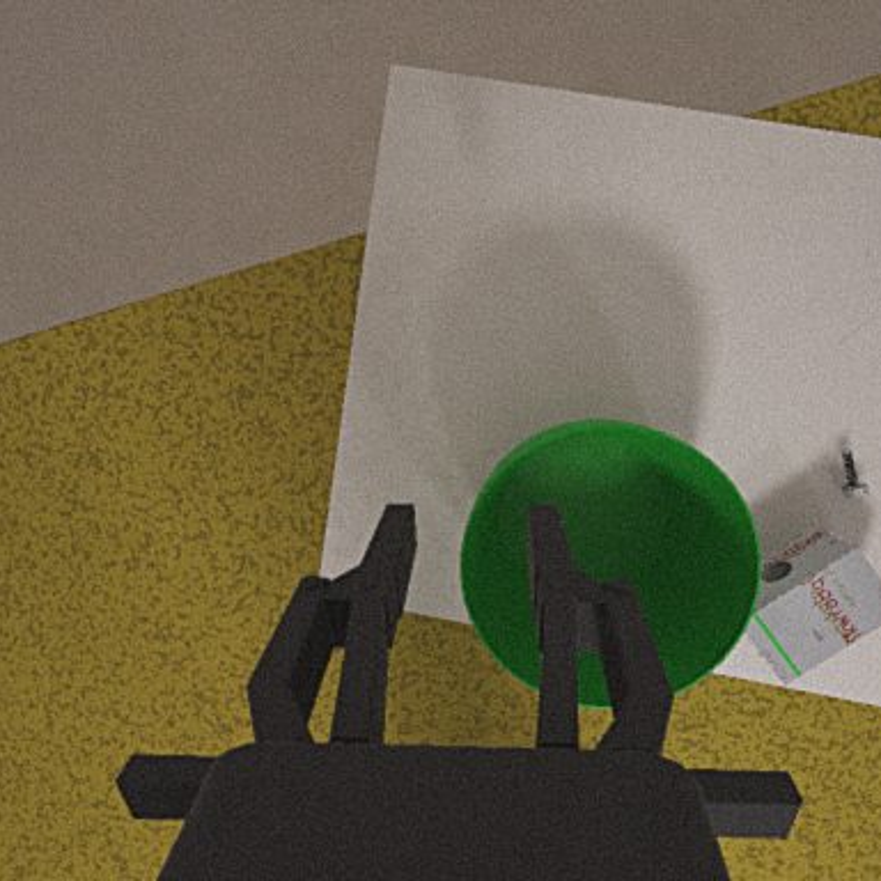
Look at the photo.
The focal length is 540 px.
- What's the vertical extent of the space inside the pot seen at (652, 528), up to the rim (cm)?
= 8.3
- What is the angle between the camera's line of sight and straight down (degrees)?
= 11
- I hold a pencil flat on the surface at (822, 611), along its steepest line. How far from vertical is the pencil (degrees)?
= 90
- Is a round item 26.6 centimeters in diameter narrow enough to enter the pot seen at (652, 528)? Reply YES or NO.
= NO.
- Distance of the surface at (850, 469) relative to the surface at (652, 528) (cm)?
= 10.7
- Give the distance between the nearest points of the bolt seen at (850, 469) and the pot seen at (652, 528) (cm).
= 8.4
